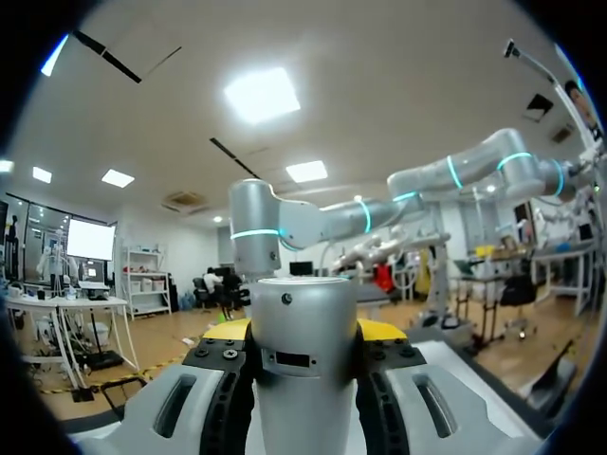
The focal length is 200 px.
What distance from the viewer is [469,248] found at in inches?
149.81

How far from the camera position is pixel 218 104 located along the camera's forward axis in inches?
63.33

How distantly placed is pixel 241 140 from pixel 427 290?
434.4 centimetres

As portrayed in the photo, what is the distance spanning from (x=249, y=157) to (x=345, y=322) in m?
3.027

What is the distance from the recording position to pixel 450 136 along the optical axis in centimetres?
216.7

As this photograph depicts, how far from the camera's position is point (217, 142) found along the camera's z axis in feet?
7.282

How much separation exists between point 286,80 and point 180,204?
150.62 inches

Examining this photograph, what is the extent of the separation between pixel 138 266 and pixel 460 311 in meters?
6.184

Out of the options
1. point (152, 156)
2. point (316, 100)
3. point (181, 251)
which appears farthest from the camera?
point (181, 251)

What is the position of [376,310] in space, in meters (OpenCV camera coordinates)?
(0.501, 0.563, 1.357)

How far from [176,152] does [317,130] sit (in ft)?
6.380

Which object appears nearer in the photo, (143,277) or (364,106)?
(364,106)

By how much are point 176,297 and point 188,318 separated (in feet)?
3.183

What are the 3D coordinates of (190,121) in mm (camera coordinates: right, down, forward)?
(-1340, -1281, 1727)

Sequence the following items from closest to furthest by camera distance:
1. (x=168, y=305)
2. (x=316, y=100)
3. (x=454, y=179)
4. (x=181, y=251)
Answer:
(x=454, y=179)
(x=316, y=100)
(x=168, y=305)
(x=181, y=251)

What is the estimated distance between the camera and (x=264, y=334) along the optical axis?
76 millimetres

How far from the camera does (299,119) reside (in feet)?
6.782

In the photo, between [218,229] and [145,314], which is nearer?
[145,314]

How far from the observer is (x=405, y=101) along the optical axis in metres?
1.709

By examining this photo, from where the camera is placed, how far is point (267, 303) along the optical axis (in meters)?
0.076

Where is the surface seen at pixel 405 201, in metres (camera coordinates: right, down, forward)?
(0.292, -0.100, 0.550)

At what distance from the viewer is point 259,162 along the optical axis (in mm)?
2905

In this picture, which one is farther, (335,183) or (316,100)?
(335,183)
